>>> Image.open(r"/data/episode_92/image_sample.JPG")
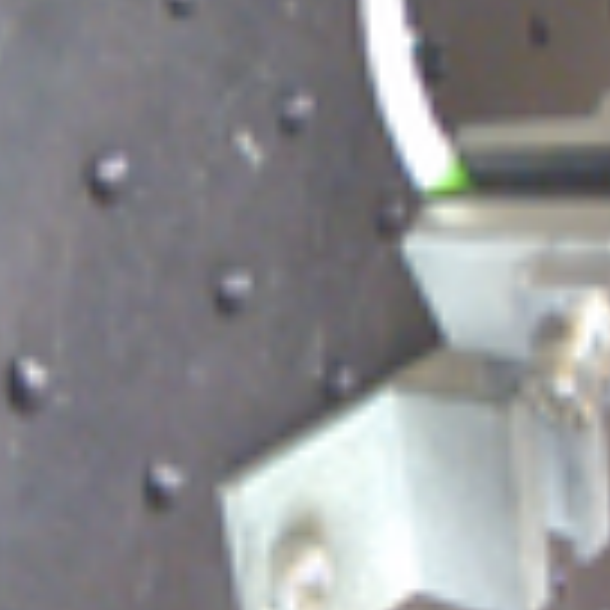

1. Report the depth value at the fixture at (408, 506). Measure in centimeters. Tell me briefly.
Depth: 16.3 centimetres.
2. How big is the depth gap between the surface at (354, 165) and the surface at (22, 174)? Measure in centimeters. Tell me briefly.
3.7 centimetres, approximately.
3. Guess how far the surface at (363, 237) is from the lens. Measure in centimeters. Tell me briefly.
16.1 centimetres.
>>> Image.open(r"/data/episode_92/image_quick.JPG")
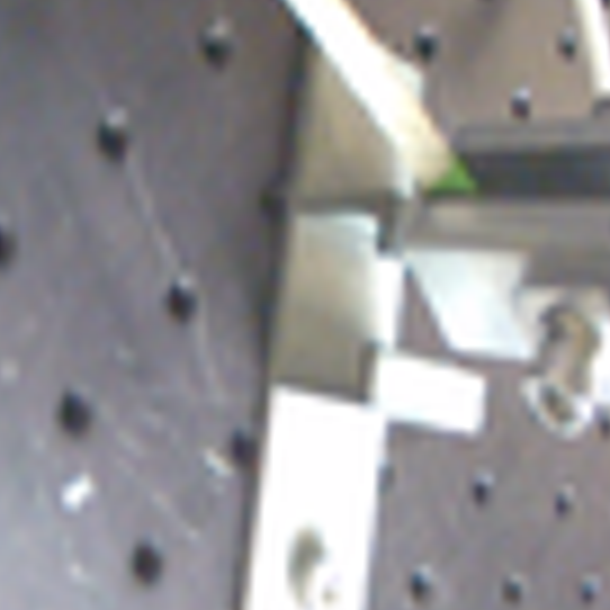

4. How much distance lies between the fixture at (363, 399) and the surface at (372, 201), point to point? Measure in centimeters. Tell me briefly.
roughly 2.5 centimetres
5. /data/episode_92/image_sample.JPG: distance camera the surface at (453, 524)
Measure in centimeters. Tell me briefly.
Roughly 15.5 centimetres from the viewpoint.
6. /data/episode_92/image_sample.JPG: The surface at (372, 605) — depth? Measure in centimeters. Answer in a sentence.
It's 15.9 centimetres away.
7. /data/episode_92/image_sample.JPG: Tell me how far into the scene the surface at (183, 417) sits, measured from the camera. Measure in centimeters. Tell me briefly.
Roughly 13.9 centimetres from the viewpoint.
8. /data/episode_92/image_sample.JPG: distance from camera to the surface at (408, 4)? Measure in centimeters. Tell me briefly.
Approximately 16.7 centimetres.
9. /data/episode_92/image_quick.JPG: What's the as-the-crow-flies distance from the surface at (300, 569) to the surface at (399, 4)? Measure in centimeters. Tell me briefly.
Best guess: 8.9 centimetres.
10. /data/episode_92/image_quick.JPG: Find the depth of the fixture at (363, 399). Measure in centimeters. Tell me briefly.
Depth: 15.6 centimetres.
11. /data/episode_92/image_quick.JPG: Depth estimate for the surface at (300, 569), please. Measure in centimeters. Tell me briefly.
Maybe 17.6 centimetres.
